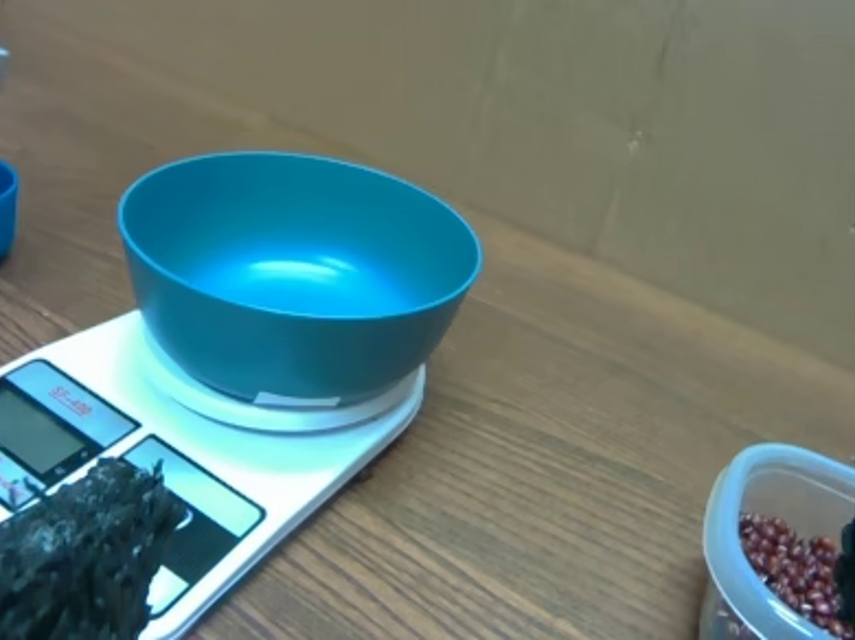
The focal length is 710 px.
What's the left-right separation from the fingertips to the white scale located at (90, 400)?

left 188 mm

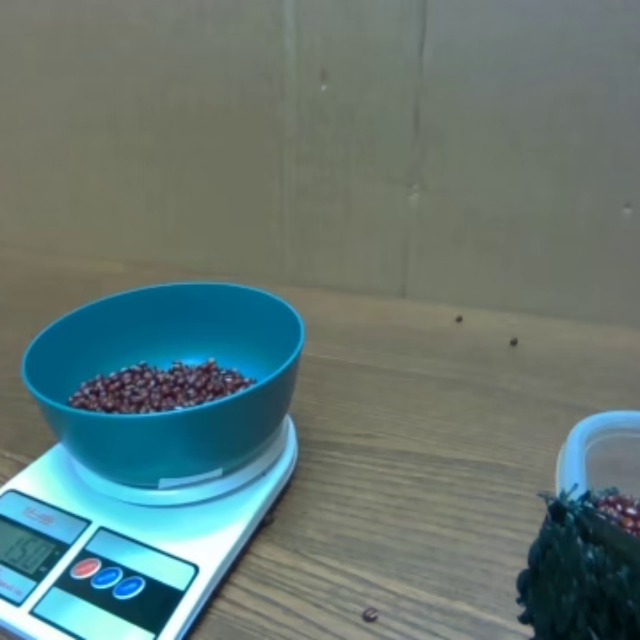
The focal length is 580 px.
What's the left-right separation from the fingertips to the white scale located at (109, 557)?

left 81 mm

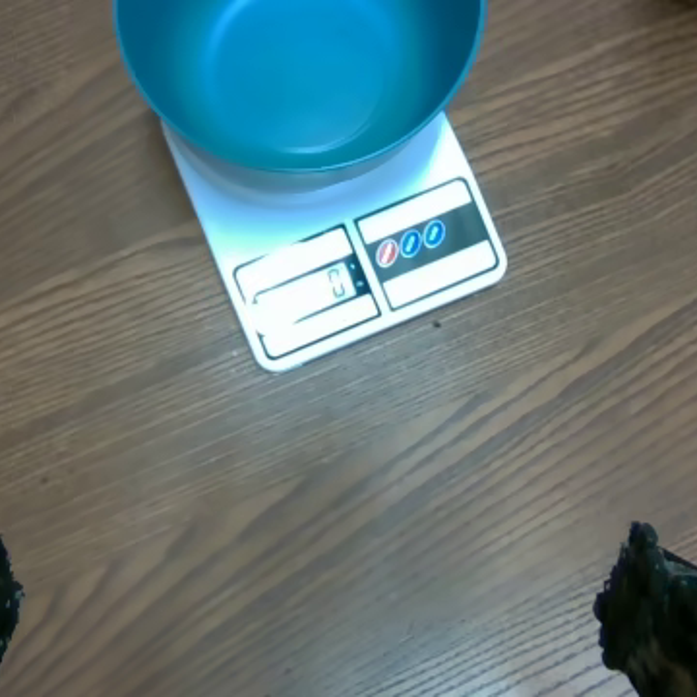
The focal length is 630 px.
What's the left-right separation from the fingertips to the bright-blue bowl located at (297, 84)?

left 15 mm

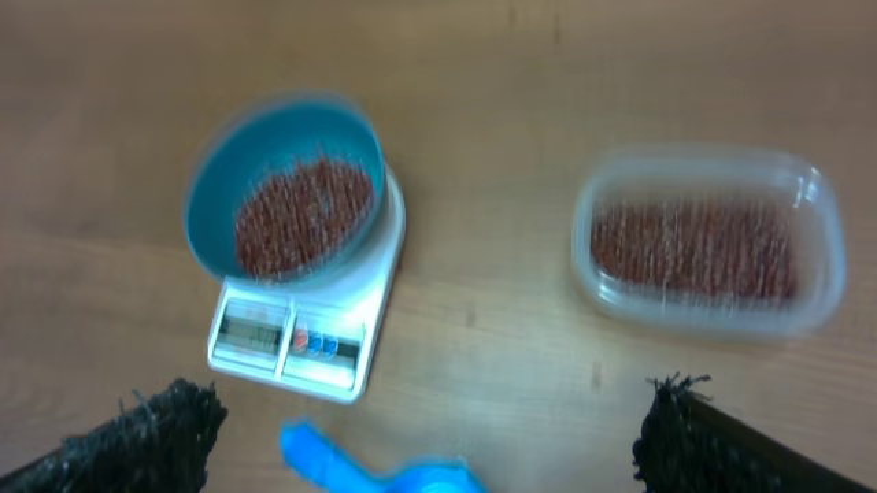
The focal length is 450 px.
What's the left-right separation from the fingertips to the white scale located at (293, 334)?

left 125 mm

